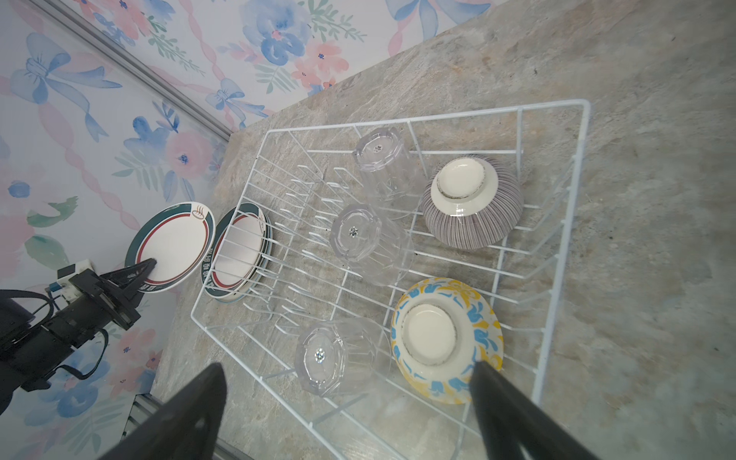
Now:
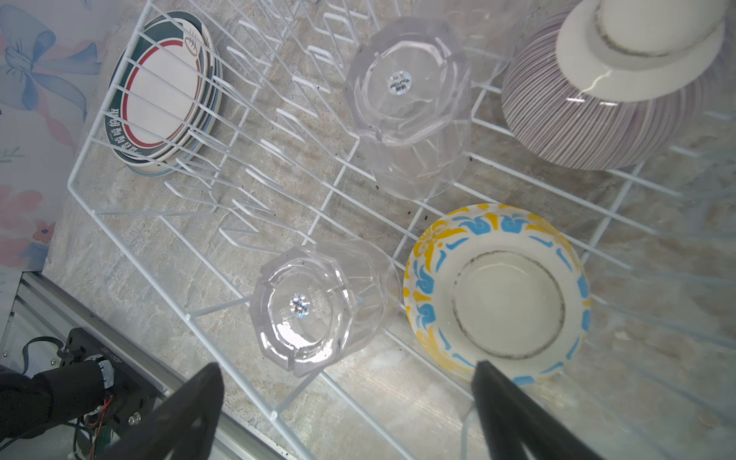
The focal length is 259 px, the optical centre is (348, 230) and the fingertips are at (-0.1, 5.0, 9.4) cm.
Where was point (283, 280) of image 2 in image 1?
[311, 342]
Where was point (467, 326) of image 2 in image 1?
[412, 351]
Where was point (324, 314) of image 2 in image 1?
[333, 358]
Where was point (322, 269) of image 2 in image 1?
[328, 331]
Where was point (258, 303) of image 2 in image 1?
[299, 358]
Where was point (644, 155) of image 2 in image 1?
[498, 235]
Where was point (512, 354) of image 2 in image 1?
[436, 362]
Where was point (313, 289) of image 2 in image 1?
[326, 344]
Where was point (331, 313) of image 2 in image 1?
[336, 356]
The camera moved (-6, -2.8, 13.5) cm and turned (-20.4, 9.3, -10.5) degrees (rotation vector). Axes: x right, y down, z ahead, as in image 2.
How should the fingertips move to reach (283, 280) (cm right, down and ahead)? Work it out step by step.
Same point in image 1: (311, 342)
Lens distortion: small, but non-square pixels can throw off triangulation
Depth ≈ 14.6 cm
Right of the camera = (x - centre x) × depth / focal length = (283 - 348) × 14.6 / 259 = -3.7 cm
Down from the camera = (y - centre y) × depth / focal length = (280 - 230) × 14.6 / 259 = 2.8 cm
Offset = (right, down, depth) - fingertips = (-3.7, 2.8, 14.6) - (-0.1, 5.0, 9.4) = (-3.6, -2.2, 5.2) cm
Is that point where the fingertips would close? no
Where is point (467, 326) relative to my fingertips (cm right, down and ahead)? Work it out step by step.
Same point in image 1: (412, 351)
Lens distortion: small
Corrected for the turn = (412, 351) rotated by (20.4, -9.3, 10.5) degrees = (352, 255)
Disparity in x = 352 - 467 = -115 px
Pixels from centre = 352 - 348 = 4 px
Depth = (focal length × move right - pixels from centre × move ahead) / disparity = (259 × (-6) - 4 × 13.5) / (-115) = (-1554 - 54) / (-115) = -1608 / (-115) = 14.0 cm
Right of the camera ≈ 6.4 cm
Down from the camera ≈ 4.9 cm
Offset = (right, down, depth) - fingertips = (6.4, 4.9, 14.0) - (-0.1, 5.0, 9.4) = (6.5, -0.1, 4.6) cm
Is that point where the fingertips would close? no
